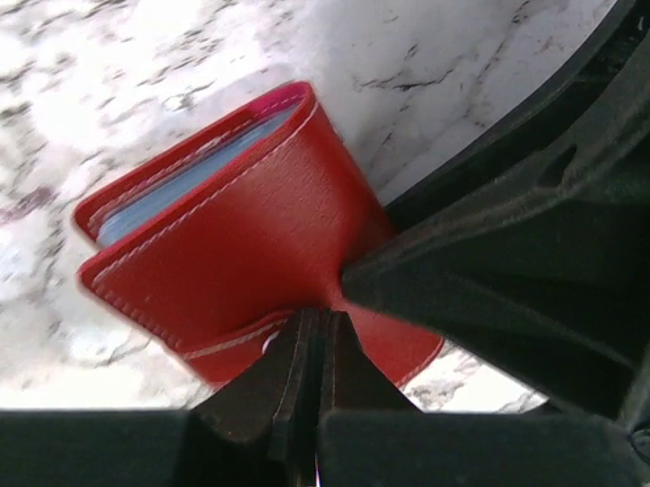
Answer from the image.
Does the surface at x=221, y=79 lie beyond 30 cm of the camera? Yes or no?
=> No.
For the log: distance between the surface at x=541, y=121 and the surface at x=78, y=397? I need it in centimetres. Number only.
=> 17.0
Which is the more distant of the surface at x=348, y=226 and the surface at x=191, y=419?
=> surface at x=348, y=226
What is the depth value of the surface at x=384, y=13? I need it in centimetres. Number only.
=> 13.7
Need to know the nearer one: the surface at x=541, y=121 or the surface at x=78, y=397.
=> surface at x=541, y=121
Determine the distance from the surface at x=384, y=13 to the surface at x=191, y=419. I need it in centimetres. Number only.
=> 12.7
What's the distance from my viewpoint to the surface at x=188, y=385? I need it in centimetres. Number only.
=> 18.9
